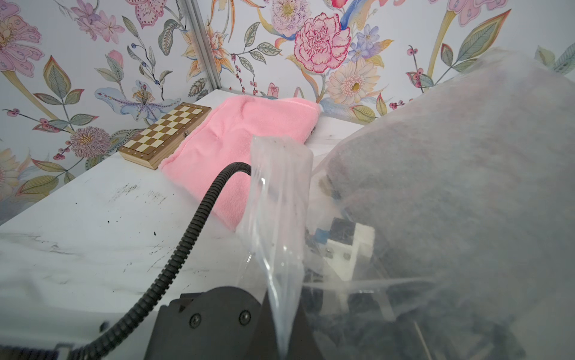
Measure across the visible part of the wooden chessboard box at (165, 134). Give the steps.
True size ≈ 24.0 cm
Endpoints: (133, 162), (201, 105)
Size in pixels = √((201 - 133)² + (162 - 105)²) = 89 px
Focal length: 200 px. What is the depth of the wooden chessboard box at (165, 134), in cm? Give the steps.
Distance from the camera = focal length · true size / size in pixels = 200 · 24.0 / 89 = 53.9 cm
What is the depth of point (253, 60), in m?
0.662
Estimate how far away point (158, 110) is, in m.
0.691
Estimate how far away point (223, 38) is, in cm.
67.5
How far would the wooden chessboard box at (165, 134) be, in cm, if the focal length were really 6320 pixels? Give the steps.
Distance from the camera = focal length · true size / size in pixels = 6320 · 24.0 / 89 = 1704.3 cm
